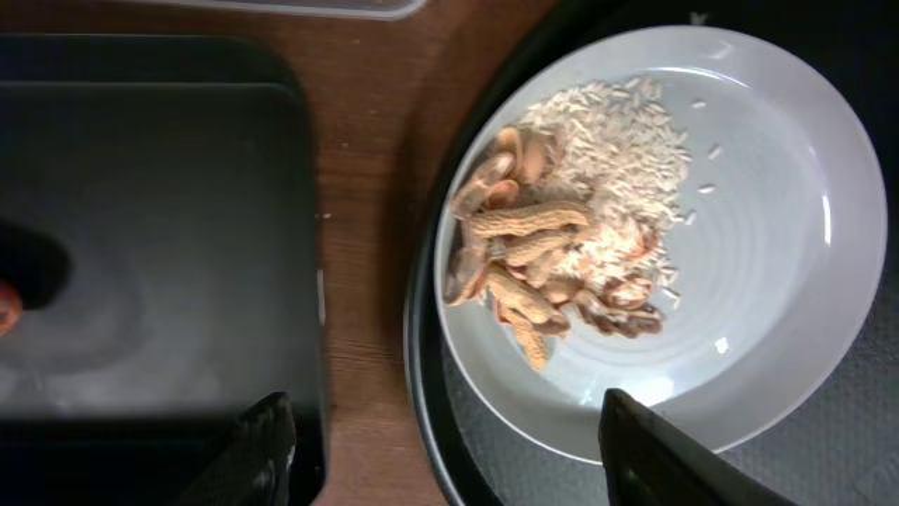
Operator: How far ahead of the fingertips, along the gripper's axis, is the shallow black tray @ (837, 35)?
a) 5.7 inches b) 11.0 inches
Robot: a
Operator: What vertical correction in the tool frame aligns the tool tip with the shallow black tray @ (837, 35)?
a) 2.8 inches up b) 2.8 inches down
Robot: a
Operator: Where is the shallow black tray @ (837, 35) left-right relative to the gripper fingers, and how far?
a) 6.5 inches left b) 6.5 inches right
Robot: b
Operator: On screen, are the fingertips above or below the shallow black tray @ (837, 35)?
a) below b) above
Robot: a
